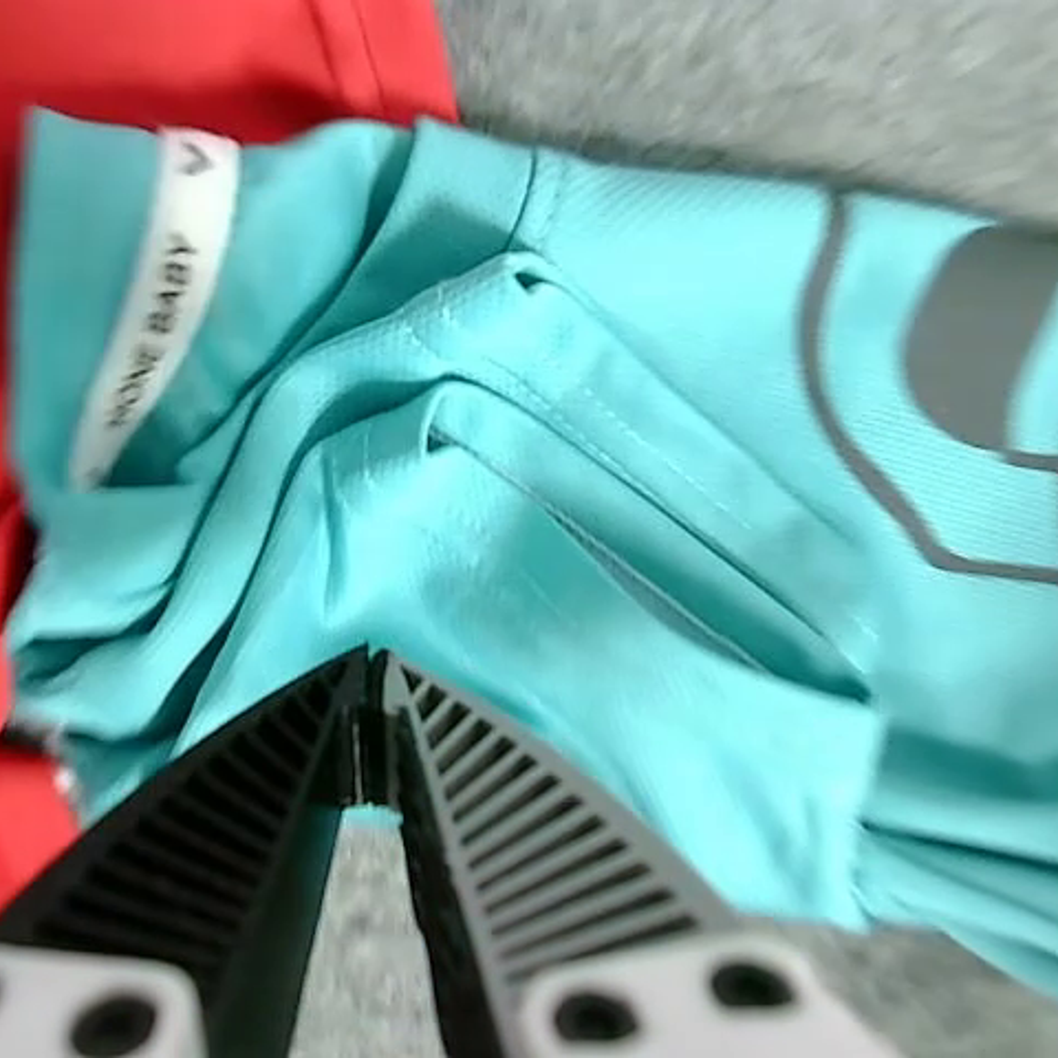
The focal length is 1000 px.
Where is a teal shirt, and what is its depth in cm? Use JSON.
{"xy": [721, 472], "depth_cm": 17.1}
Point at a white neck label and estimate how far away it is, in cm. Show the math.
Location: (188, 230)
Endpoints: (117, 458), (209, 136)
Size in pixels = sqrt((209 - 117)**2 + (458 - 136)**2) = 335 px
Physical size ~ 5.2 cm
Distance = focal length * physical size / size in pixels = 1000 * 5.2 / 335 = 15.5 cm
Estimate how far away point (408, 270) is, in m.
0.16
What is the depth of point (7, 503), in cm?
16.7
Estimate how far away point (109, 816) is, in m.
0.10
